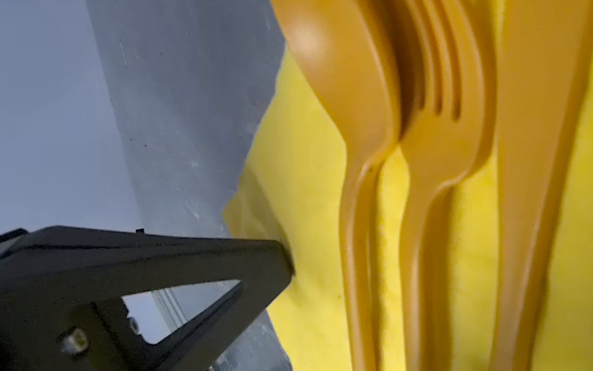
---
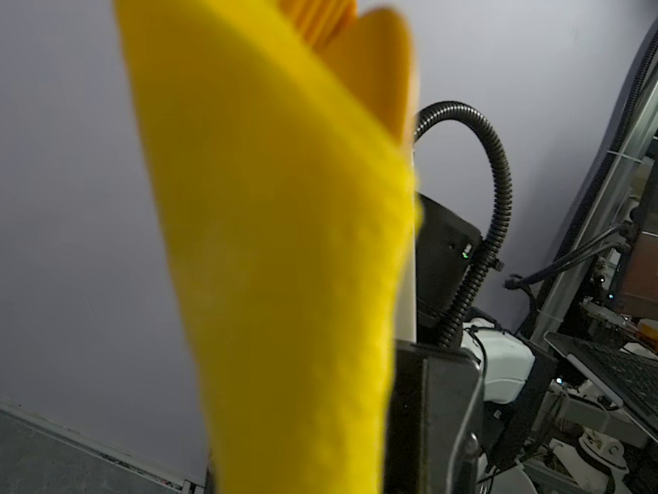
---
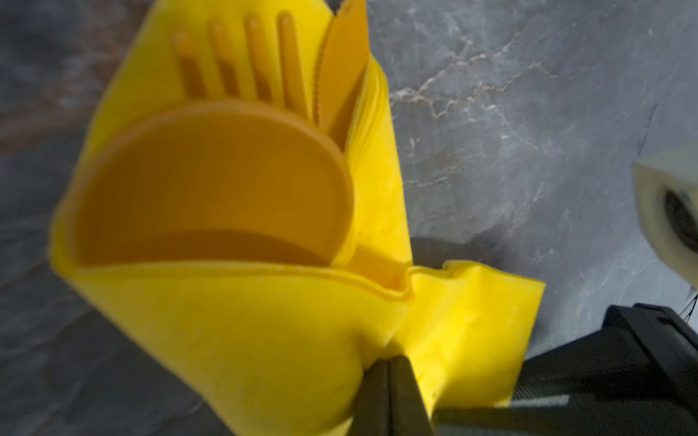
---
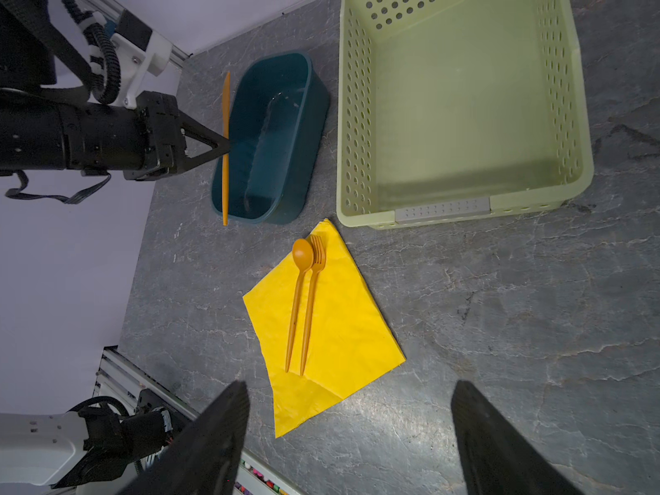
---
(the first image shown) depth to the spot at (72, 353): 161 millimetres
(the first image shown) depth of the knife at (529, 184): 65 millimetres
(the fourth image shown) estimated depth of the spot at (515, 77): 282 millimetres
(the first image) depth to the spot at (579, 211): 59 millimetres
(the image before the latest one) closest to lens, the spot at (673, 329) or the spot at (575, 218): The spot at (673, 329)
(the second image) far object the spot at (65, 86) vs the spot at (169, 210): The spot at (65, 86)
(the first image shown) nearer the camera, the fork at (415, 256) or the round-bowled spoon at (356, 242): The fork
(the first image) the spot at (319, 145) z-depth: 132 millimetres
